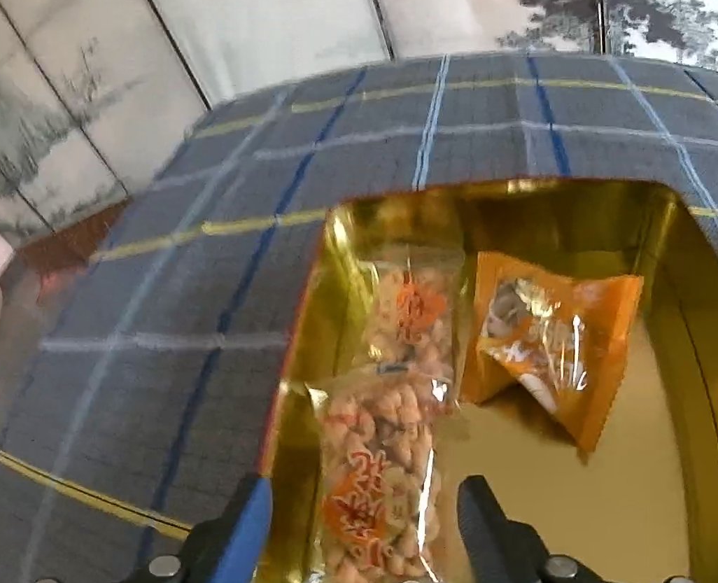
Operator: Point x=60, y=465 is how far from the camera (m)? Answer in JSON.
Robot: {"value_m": 0.217}
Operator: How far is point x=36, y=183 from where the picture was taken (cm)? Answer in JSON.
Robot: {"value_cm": 131.1}
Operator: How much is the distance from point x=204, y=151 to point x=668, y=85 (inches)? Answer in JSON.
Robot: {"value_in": 21.0}
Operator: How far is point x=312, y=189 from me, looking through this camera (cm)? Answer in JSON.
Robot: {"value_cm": 32.8}
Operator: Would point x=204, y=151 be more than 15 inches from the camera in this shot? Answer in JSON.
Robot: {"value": true}
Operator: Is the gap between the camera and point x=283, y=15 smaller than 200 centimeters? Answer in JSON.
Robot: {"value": true}
